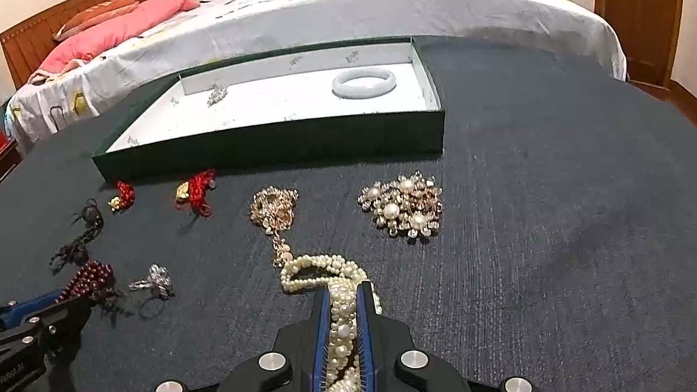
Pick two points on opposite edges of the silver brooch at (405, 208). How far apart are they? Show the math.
True size: about 4.2 cm
Edges: (372, 216), (441, 200)
Size in pixels = sqrt((441 - 372)^2 + (216 - 200)^2) = 71 px
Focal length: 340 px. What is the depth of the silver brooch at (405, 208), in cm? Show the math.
Depth = focal length * true size / size in pixels = 340 * 4.2 / 71 = 20.1 cm
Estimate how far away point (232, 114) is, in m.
0.342
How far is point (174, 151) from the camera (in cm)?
25.3
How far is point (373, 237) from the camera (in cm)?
18.8
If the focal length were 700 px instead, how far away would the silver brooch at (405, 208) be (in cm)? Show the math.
Depth = focal length * true size / size in pixels = 700 * 4.2 / 71 = 41.4 cm
